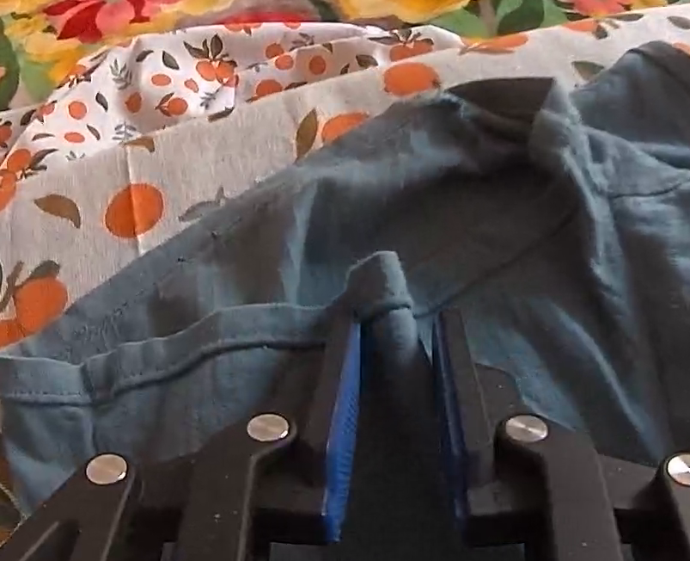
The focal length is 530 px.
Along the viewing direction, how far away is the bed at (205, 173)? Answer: 16.8 centimeters
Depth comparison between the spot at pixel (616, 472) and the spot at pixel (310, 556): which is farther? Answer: the spot at pixel (310, 556)
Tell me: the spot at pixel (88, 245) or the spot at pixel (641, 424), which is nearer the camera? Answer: the spot at pixel (641, 424)
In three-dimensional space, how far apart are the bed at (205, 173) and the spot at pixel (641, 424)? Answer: 14.9 centimeters
